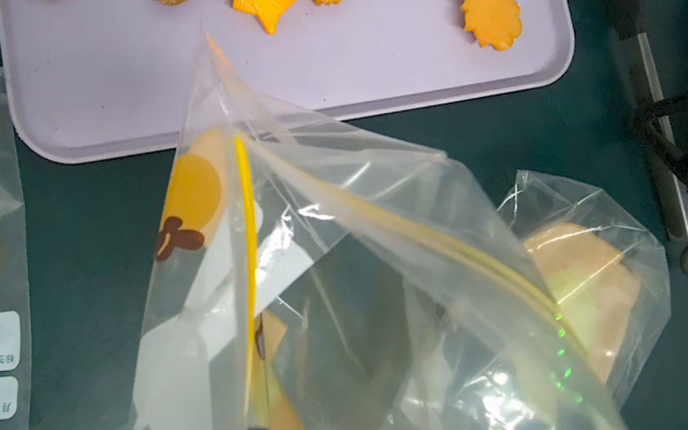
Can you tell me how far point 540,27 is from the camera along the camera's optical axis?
395 mm

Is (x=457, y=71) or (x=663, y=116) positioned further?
(x=663, y=116)

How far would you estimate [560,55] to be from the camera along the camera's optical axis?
396mm

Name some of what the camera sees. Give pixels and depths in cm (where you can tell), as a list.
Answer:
- lavender tray (150,72): 29.5 cm
- clear resealable bag (388,332)

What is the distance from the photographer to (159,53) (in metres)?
0.30

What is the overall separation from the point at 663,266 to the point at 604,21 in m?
0.17

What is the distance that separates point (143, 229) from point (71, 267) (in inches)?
1.81

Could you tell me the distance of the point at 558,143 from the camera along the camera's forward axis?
15.61 inches

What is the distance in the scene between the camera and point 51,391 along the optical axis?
0.27 metres

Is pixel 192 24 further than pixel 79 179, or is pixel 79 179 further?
pixel 192 24

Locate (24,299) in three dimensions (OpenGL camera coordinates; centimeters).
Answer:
(-17.8, -4.5, -26.1)

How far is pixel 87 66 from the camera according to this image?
281 mm

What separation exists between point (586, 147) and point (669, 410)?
0.18 m

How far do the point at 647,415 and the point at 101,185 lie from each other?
1.282ft

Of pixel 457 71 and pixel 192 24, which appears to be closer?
pixel 192 24

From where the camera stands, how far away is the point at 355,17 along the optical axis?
0.34m

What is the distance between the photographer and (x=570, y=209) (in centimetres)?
35.4

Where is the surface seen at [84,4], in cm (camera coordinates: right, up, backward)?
(-15.7, 12.0, -28.2)
